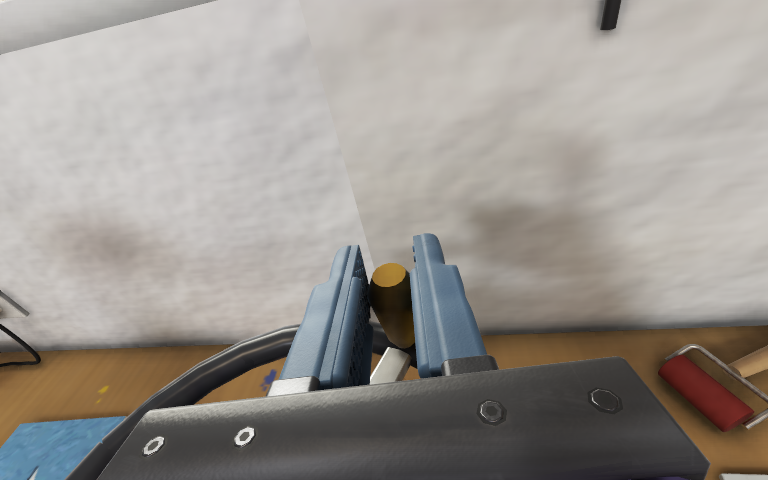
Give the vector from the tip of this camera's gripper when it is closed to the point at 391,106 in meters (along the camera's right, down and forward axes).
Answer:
(0.003, -0.132, 0.150)

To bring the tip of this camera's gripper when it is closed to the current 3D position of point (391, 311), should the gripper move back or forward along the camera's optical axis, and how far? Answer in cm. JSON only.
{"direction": "back", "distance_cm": 1.8}

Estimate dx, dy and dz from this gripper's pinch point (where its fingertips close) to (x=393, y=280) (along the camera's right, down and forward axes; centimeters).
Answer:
(0.1, 0.4, -1.9)

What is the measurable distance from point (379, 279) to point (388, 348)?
0.045 m

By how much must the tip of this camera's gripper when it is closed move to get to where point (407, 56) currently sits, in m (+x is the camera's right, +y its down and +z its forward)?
(0.016, -0.163, 0.124)

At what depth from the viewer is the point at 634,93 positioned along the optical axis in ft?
0.915

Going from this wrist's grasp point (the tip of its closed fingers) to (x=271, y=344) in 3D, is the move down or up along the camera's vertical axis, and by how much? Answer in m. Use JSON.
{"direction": "down", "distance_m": 0.043}

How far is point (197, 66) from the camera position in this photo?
0.296 meters

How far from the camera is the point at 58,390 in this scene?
0.557 metres

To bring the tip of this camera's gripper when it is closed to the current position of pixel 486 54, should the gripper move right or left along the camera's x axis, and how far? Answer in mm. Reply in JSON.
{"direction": "right", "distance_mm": 79}

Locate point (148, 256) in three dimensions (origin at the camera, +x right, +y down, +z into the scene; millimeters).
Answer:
(-319, 22, 456)

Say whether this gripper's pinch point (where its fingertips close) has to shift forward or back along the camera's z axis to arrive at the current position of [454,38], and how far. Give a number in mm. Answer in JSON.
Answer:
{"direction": "forward", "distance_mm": 113}

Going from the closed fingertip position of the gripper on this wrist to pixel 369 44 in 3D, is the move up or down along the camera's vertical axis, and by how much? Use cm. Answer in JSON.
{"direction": "up", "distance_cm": 17.1}

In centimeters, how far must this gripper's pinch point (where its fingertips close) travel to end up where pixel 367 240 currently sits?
25.2

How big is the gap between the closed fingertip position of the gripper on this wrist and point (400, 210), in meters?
0.225

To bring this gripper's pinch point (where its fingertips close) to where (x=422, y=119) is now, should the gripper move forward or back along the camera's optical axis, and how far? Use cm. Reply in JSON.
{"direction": "forward", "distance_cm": 15.5}

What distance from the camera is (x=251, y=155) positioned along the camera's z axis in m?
0.347

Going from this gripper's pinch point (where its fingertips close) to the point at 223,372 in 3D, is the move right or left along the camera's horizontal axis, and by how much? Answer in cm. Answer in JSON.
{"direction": "left", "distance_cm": 8.5}

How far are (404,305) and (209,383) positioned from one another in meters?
0.113
